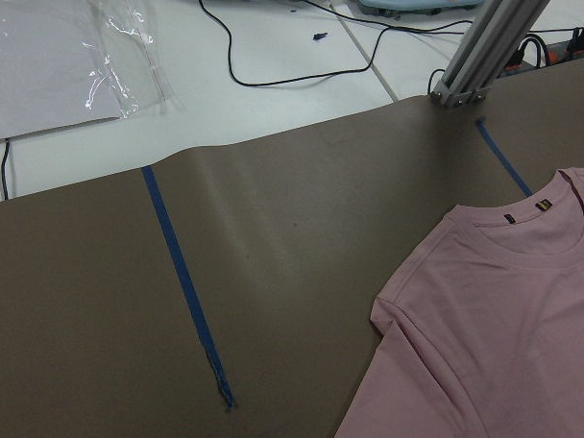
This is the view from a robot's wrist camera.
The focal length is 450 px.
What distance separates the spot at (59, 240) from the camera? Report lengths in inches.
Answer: It's about 16.2 inches away.
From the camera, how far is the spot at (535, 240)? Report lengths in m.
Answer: Roughly 0.490 meters from the viewpoint.
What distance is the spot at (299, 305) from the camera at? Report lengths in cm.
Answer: The depth is 41.5 centimeters.
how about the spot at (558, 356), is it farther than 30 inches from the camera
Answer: no
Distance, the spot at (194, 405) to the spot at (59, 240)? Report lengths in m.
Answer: Close to 0.197 meters.
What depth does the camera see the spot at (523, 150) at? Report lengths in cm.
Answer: About 55.8 centimeters.
